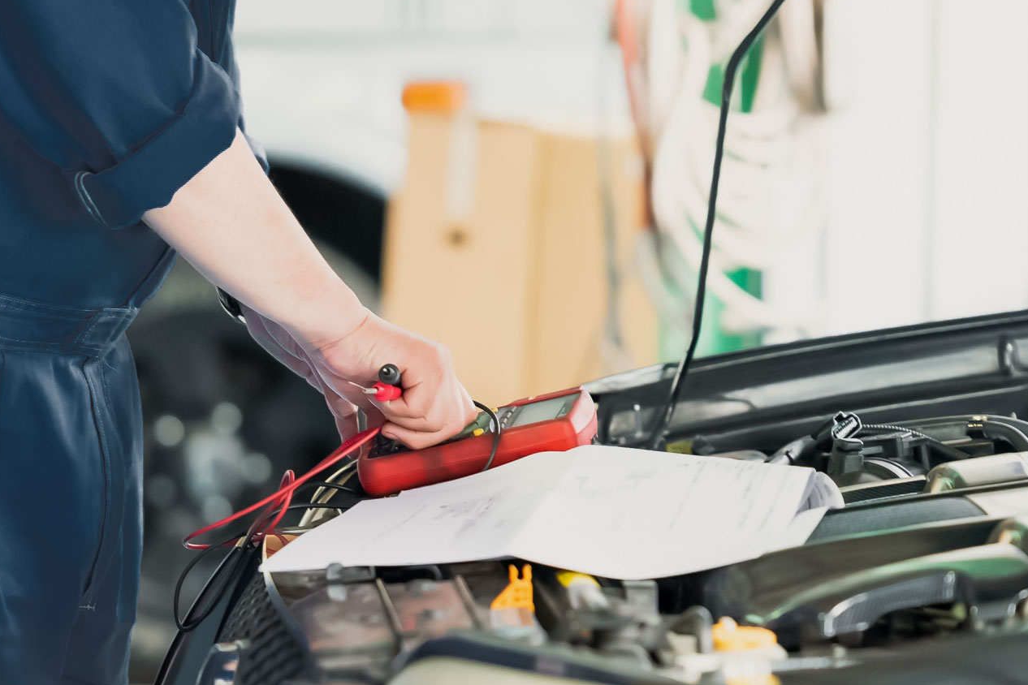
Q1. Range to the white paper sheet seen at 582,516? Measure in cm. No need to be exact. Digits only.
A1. 92

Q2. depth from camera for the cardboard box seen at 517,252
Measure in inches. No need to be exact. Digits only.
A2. 106

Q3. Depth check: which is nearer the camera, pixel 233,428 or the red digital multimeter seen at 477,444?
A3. red digital multimeter seen at 477,444

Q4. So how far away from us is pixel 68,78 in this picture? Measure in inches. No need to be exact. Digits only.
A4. 34

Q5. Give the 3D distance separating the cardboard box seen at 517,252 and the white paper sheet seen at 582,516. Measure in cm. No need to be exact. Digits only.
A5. 182

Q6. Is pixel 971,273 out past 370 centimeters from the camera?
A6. no

